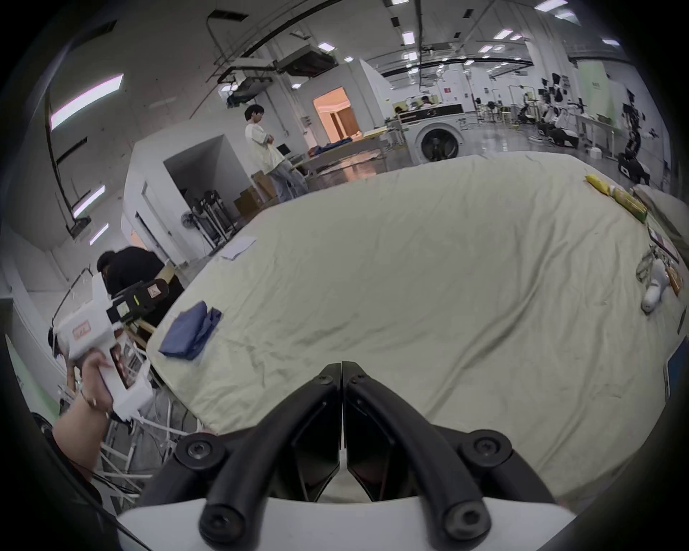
Does the camera see pixel (457, 123) from a shorter distance than pixel (461, 230)? Return JSON.
Answer: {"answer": false}
Does the camera see pixel (254, 403) from a shorter distance than pixel (390, 111)? Return JSON.
Answer: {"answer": true}
Does the camera see pixel (413, 115) from a shorter distance than pixel (232, 152)? Return JSON.
Answer: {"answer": true}
Taking 0.71m as the threshold, is pixel (510, 206) beyond it from the camera? Return JSON.
Answer: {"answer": false}
Please compute the straight-line distance between pixel (390, 111) and pixel (461, 230). Report lengths in m. Return JSON.
Answer: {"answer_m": 6.99}
So how far is pixel (457, 123) from pixel (232, 152) in m? Return JSON.
Answer: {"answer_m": 5.23}
